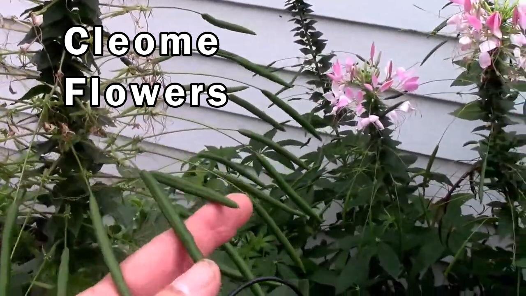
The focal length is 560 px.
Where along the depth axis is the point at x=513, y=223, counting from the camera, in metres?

0.55 metres

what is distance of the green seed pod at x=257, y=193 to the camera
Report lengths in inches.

17 inches

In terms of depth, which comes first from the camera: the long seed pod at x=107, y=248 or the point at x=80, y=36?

the long seed pod at x=107, y=248

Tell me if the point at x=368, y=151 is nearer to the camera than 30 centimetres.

no

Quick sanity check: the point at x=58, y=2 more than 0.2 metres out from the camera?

yes

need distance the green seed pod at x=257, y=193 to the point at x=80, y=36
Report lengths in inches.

7 inches

